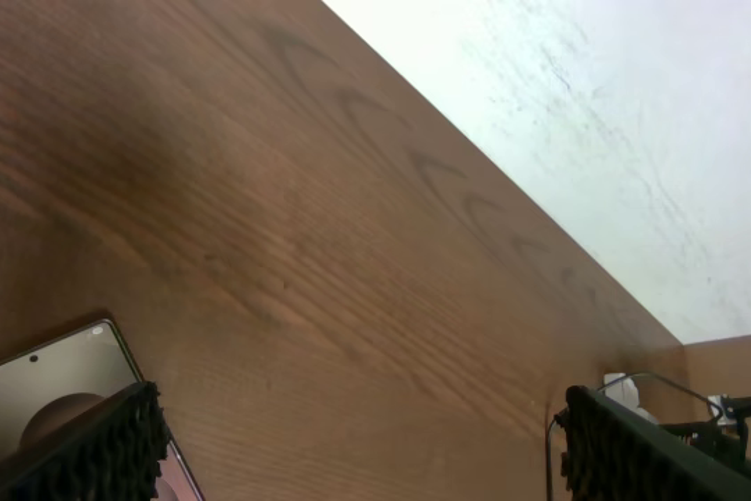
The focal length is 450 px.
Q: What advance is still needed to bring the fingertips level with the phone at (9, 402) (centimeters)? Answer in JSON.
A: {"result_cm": 8.9}
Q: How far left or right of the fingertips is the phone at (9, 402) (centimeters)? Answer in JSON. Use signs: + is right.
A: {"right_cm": -17.5}
